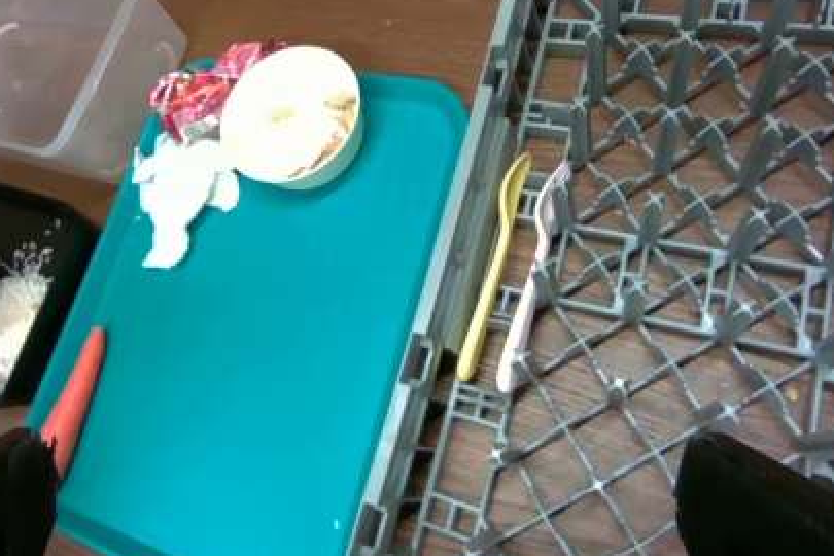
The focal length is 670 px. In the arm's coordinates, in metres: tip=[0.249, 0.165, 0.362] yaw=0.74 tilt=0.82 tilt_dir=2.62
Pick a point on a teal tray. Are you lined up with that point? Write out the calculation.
Teal tray: pixel (258, 334)
Spot straight below the gripper: (544, 465)
Gap right in the image ~ -0.210 m
Gap up in the image ~ 0.094 m
Image right, in the arm's axes = (cos(yaw), sin(yaw)) = (cos(0.74), sin(0.74)) = (0.738, 0.674)
Image up, in the arm's axes = (-sin(yaw), cos(yaw)) = (-0.674, 0.738)
Move = gap right * image right + gap up * image up = -0.210 * (0.738, 0.674) + 0.094 * (-0.674, 0.738) = (-0.218, -0.072) m
Goal = tip + move = (0.249, 0.165) + (-0.218, -0.072) = (0.031, 0.093) m
Distance to move = sqrt((-0.218)**2 + (-0.072)**2) = 0.230 m
Lined up (within 0.02 m)? 0.230 >= 0.02, so no
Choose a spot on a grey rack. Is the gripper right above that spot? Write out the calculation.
Grey rack: pixel (812, 227)
Spot straight below the gripper: (544, 465)
Gap right in the image ~ 0.173 m
Gap up in the image ~ 0.140 m
Image right, in the arm's axes = (cos(yaw), sin(yaw)) = (cos(0.74), sin(0.74)) = (0.738, 0.674)
Image up, in the arm's axes = (-sin(yaw), cos(yaw)) = (-0.674, 0.738)
Move = gap right * image right + gap up * image up = 0.173 * (0.738, 0.674) + 0.140 * (-0.674, 0.738) = (0.033, 0.220) m
Goal = tip + move = (0.249, 0.165) + (0.033, 0.220) = (0.282, 0.385) m
Distance to move = sqrt(0.033**2 + 0.220**2) = 0.222 m
Lined up (within 0.02 m)? 0.222 >= 0.02, so no
